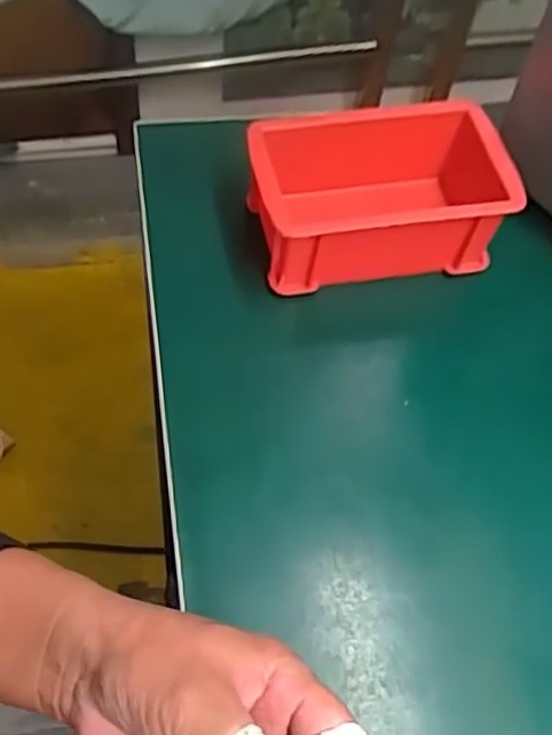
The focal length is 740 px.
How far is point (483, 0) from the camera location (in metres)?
1.483

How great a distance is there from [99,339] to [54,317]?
113mm

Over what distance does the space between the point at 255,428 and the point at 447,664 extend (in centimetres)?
15.9

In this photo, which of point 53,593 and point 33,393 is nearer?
point 53,593

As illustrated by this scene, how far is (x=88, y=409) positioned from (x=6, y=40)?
0.643m

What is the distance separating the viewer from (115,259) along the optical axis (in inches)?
64.54

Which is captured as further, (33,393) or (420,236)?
(33,393)

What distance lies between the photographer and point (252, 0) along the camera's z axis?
139.4 cm

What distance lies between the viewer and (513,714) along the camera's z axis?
33.4 cm

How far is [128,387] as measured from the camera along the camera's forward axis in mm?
1462

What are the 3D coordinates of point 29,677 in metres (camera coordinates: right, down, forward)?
(-0.102, 0.127, 0.277)

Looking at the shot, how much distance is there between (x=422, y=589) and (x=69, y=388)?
1.209m

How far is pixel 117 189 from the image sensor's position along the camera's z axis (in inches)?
62.83

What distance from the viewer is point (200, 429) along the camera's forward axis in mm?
404

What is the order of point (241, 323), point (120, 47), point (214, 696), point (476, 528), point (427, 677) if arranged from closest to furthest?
point (214, 696)
point (427, 677)
point (476, 528)
point (241, 323)
point (120, 47)

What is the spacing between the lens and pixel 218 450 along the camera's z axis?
401mm

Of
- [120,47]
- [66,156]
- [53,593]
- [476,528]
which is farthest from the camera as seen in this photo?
[66,156]

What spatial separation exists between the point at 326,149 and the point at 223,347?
0.525 feet

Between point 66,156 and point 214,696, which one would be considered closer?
point 214,696

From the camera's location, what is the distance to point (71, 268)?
5.293 feet

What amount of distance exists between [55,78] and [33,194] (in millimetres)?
229

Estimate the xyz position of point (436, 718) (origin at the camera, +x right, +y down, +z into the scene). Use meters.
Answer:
(0.077, 0.164, 0.331)

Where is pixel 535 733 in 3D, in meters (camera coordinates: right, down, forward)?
(0.121, 0.169, 0.329)
